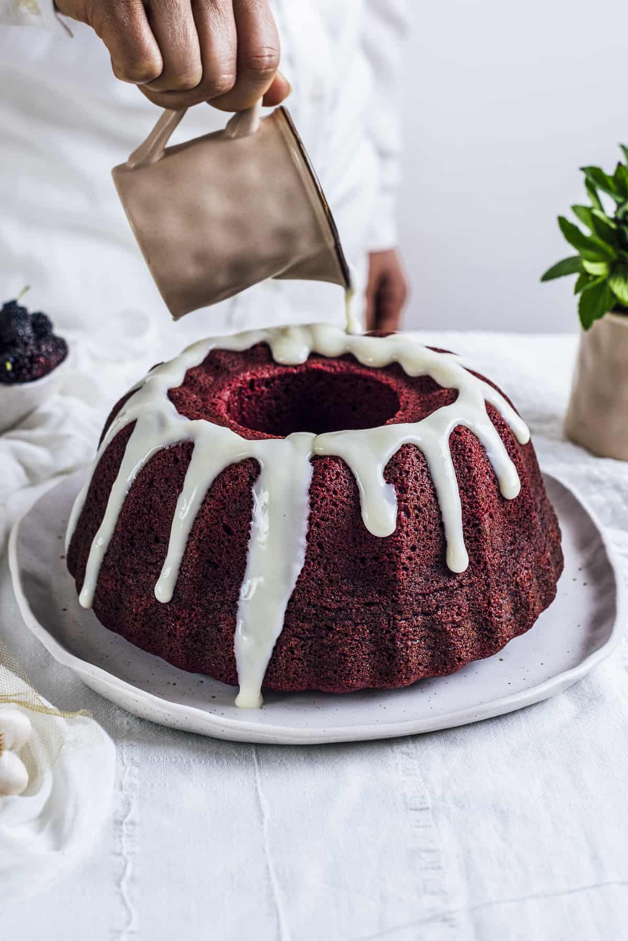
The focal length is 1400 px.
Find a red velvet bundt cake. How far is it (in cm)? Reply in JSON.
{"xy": [316, 513], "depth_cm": 67.6}
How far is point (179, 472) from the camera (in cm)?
69.8
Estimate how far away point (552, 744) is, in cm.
66.4
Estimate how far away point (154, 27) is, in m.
0.65
